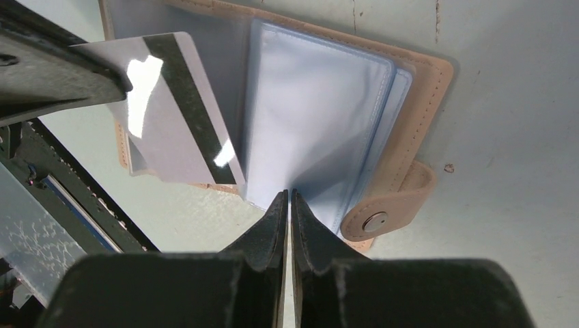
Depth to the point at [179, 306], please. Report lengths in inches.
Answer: 1.2in.
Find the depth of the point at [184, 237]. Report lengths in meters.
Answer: 0.241m.
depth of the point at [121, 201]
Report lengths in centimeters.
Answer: 26.1cm.
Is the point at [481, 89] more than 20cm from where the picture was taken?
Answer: No.
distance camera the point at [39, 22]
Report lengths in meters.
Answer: 0.109m.
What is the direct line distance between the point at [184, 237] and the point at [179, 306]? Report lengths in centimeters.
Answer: 22.9cm.
